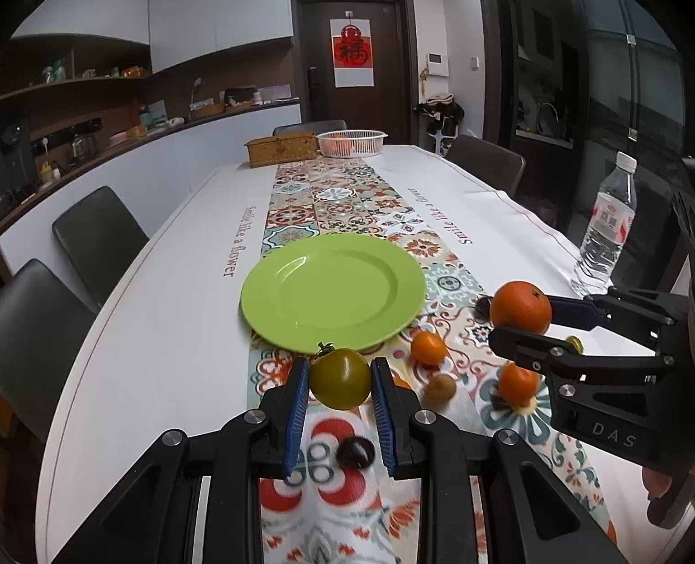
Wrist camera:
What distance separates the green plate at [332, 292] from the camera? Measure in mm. 336
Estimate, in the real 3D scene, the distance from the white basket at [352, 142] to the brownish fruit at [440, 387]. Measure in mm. 914
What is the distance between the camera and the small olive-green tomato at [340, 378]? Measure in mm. 107
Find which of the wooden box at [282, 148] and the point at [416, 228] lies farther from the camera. wooden box at [282, 148]
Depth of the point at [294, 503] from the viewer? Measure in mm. 153
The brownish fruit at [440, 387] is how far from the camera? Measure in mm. 205
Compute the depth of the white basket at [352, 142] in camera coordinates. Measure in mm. 906
